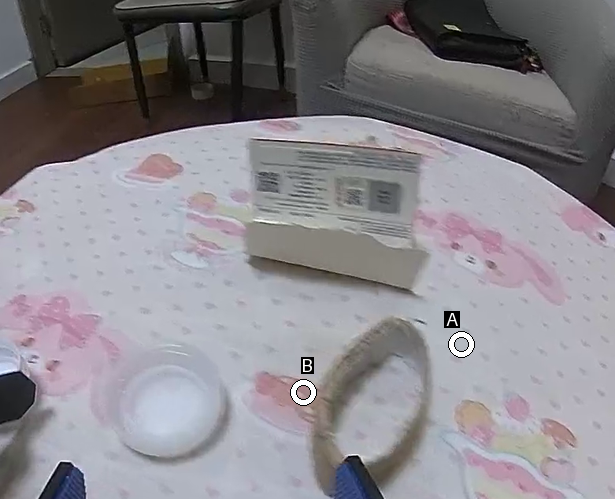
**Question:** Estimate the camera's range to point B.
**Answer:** 16.2 cm

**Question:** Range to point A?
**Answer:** 18.3 cm

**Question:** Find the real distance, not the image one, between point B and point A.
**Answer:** 6.8 cm

